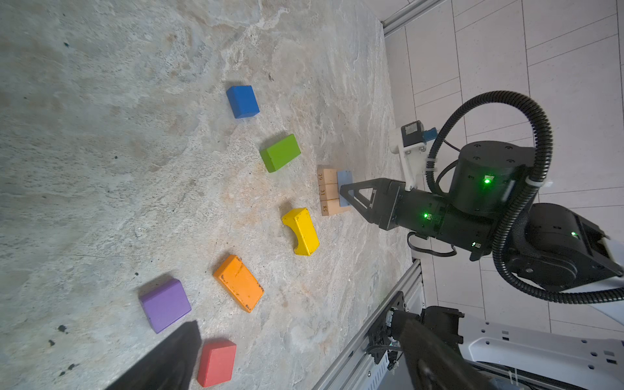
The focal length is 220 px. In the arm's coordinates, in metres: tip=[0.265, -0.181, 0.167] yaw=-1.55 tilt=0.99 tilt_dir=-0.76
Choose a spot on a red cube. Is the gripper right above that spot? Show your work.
Red cube: at (219, 351)
Going straight down, the gripper lands at: (177, 292)
Gap right in the image ~ 0.046 m
Gap up in the image ~ -0.060 m
Image right, in the arm's axes = (cos(yaw), sin(yaw)) = (cos(-1.55), sin(-1.55)) = (0.021, -1.000)
Image up, in the arm's axes = (-sin(yaw), cos(yaw)) = (1.000, 0.021)
Move = gap right * image right + gap up * image up = 0.046 * (0.021, -1.000) + (-0.060) * (1.000, 0.021) = (-0.059, -0.047) m
Goal = tip + move = (0.265, -0.181) + (-0.059, -0.047) = (0.206, -0.228) m
Distance to move = sqrt((-0.059)**2 + (-0.047)**2) = 0.075 m
Lined up (within 0.02 m)? 0.075 >= 0.02, so no
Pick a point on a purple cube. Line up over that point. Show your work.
Purple cube: at (165, 304)
Going straight down, the gripper lands at: (177, 292)
Gap right in the image ~ -0.007 m
Gap up in the image ~ -0.009 m
Image right, in the arm's axes = (cos(yaw), sin(yaw)) = (cos(-1.55), sin(-1.55)) = (0.021, -1.000)
Image up, in the arm's axes = (-sin(yaw), cos(yaw)) = (1.000, 0.021)
Move = gap right * image right + gap up * image up = -0.007 * (0.021, -1.000) + (-0.009) * (1.000, 0.021) = (-0.009, 0.007) m
Goal = tip + move = (0.265, -0.181) + (-0.009, 0.007) = (0.256, -0.174) m
Distance to move = sqrt((-0.009)**2 + 0.007**2) = 0.011 m
Lined up to begin with (within 0.02 m)? 0.011 < 0.02, so yes
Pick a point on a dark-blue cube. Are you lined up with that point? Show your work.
Dark-blue cube: at (241, 96)
Going straight down, the gripper lands at: (177, 292)
Gap right in the image ~ 0.050 m
Gap up in the image ~ 0.198 m
Image right, in the arm's axes = (cos(yaw), sin(yaw)) = (cos(-1.55), sin(-1.55)) = (0.021, -1.000)
Image up, in the arm's axes = (-sin(yaw), cos(yaw)) = (1.000, 0.021)
Move = gap right * image right + gap up * image up = 0.050 * (0.021, -1.000) + 0.198 * (1.000, 0.021) = (0.199, -0.046) m
Goal = tip + move = (0.265, -0.181) + (0.199, -0.046) = (0.464, -0.227) m
Distance to move = sqrt(0.199**2 + (-0.046)**2) = 0.204 m
Lined up (within 0.02 m)? 0.204 >= 0.02, so no
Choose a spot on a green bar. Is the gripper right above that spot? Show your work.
Green bar: at (278, 155)
Going straight down, the gripper lands at: (177, 292)
Gap right in the image ~ 0.109 m
Gap up in the image ~ 0.149 m
Image right, in the arm's axes = (cos(yaw), sin(yaw)) = (cos(-1.55), sin(-1.55)) = (0.021, -1.000)
Image up, in the arm's axes = (-sin(yaw), cos(yaw)) = (1.000, 0.021)
Move = gap right * image right + gap up * image up = 0.109 * (0.021, -1.000) + 0.149 * (1.000, 0.021) = (0.151, -0.106) m
Goal = tip + move = (0.265, -0.181) + (0.151, -0.106) = (0.416, -0.287) m
Distance to move = sqrt(0.151**2 + (-0.106)**2) = 0.184 m
Lined up (within 0.02 m)? 0.184 >= 0.02, so no
